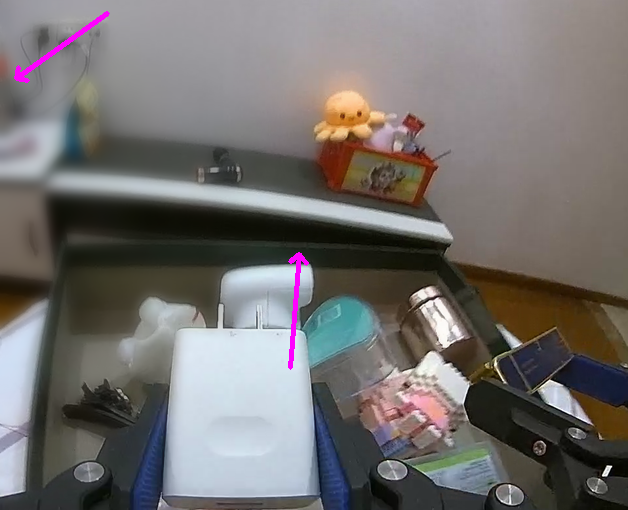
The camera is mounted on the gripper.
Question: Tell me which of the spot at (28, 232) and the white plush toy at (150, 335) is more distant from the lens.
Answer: the spot at (28, 232)

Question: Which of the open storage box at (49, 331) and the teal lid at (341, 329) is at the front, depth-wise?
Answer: the open storage box

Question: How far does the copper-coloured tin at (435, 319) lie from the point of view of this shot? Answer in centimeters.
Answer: 27.4 cm

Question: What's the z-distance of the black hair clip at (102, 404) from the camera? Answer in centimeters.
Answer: 17.6 cm

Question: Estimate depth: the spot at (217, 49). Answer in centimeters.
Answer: 109.3 cm

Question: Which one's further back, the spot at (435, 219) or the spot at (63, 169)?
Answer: the spot at (435, 219)

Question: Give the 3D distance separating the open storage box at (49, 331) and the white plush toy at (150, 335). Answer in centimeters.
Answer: 5.1 cm

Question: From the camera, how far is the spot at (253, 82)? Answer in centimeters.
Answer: 118.1 cm

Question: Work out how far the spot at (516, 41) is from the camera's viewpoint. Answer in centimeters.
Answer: 122.4 cm

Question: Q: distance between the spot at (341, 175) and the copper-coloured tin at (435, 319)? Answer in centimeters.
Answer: 96.6 cm

